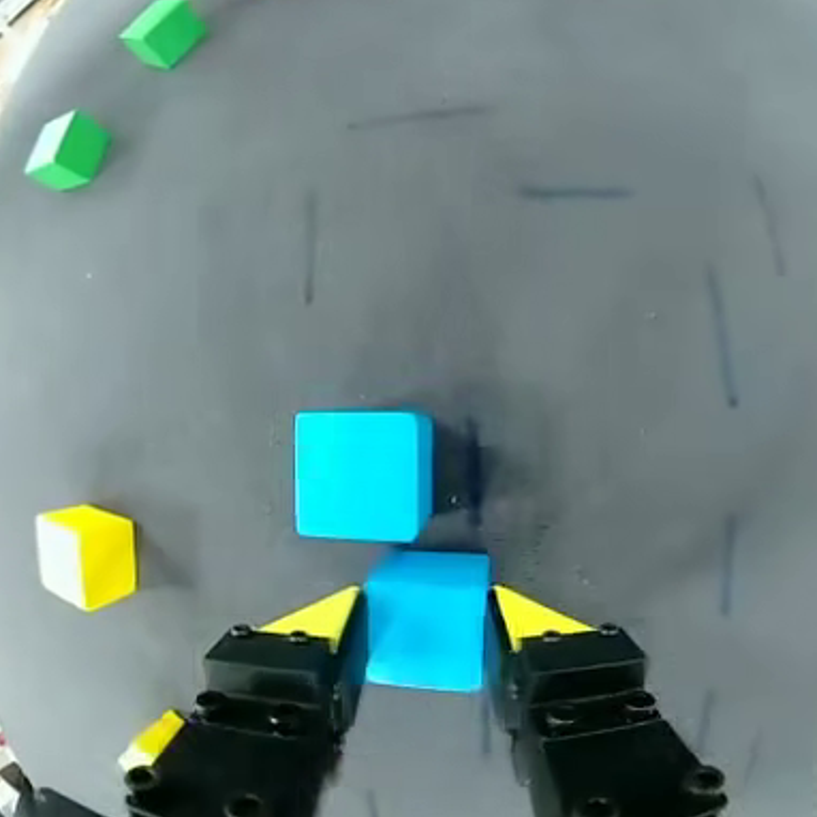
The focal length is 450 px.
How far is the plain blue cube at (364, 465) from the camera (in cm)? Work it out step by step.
Actual size ≈ 2.9 cm
Endpoints: (364, 413), (364, 540)
Size in the image = 540 - 413 = 127 px
Depth = focal length * actual size / size in the image = 450 * 2.9 / 127 = 10.3 cm
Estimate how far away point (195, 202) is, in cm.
13.8
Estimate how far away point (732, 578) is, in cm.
11.9
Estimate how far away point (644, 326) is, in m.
0.122
